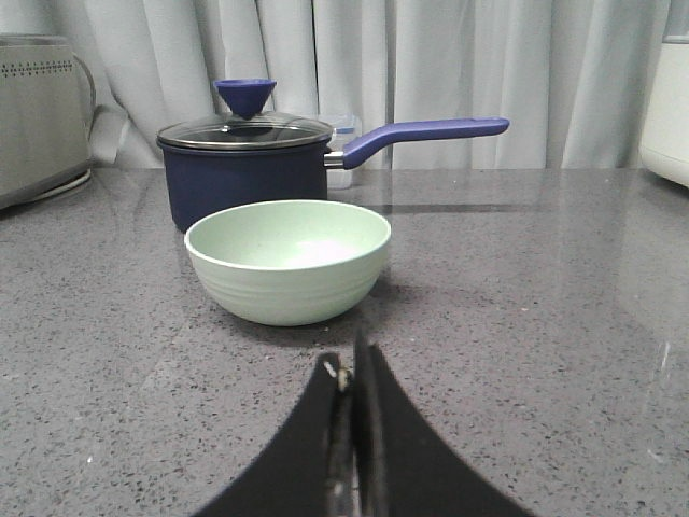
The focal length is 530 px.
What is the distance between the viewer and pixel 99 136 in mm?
813

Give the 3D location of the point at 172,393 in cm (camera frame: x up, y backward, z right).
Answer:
(-7.8, -28.1, -8.9)

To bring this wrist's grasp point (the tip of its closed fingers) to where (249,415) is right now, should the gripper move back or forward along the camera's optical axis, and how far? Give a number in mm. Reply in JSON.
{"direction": "forward", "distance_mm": 147}

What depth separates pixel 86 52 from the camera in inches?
30.38

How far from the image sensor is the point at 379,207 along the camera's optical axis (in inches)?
23.39

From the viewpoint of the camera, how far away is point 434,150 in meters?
0.759

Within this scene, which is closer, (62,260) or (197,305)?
(197,305)

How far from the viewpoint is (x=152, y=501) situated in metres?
0.215

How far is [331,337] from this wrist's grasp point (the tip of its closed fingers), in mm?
217

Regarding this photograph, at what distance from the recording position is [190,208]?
491 mm

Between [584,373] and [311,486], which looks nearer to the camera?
[311,486]

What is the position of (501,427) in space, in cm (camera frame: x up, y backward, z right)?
(-8.5, -25.2, 7.5)

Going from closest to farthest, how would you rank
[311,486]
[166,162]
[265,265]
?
[311,486] < [265,265] < [166,162]

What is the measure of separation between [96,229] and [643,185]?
63.1 centimetres

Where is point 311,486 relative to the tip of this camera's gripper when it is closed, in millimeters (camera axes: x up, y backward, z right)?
(2, 49, -7)

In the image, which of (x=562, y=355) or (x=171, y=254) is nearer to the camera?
(x=562, y=355)

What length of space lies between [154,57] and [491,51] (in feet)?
1.508

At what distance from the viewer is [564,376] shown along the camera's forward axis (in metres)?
0.289

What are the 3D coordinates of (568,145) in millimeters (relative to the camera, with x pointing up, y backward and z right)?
(139, -740, 316)

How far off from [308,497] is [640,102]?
0.799 m

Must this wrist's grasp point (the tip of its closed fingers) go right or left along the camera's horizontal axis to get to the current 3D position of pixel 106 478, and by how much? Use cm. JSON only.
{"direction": "left", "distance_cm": 10.3}

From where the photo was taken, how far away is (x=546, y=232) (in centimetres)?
50.8

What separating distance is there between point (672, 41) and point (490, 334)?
1.518 ft

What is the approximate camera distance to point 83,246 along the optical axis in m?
0.487

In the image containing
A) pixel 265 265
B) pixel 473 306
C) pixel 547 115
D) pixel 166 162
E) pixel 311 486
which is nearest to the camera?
pixel 311 486

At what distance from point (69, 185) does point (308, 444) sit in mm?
686

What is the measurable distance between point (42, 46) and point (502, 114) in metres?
0.563
